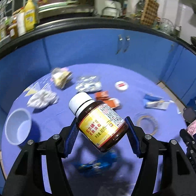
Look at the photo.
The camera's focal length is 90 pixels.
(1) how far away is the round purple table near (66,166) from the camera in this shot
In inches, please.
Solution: Approximately 5.7 in
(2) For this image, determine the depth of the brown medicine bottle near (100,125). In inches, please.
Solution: Approximately 3.5 in
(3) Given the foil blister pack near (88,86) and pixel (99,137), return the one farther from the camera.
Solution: The foil blister pack near (88,86)
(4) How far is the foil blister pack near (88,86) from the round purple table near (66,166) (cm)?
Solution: Approximately 22.7 cm
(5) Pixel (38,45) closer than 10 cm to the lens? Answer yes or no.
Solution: No
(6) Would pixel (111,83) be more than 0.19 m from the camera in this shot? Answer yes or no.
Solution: Yes
